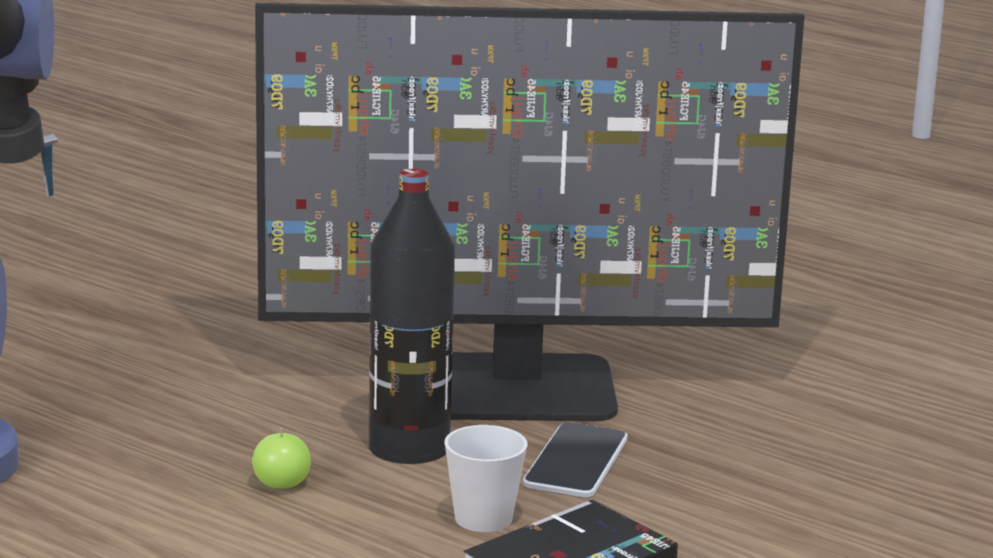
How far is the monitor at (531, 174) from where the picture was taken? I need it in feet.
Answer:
It's about 8.0 ft away.
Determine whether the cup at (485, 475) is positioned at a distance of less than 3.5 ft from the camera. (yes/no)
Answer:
no
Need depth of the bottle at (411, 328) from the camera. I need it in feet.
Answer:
I'd say 7.6 ft.
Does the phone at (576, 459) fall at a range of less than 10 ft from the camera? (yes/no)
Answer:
yes
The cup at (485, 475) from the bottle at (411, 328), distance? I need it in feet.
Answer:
About 0.6 ft apart.
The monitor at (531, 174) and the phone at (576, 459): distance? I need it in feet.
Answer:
About 1.1 ft apart.
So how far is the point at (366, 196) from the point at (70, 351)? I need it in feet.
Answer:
It comes to 1.4 ft.
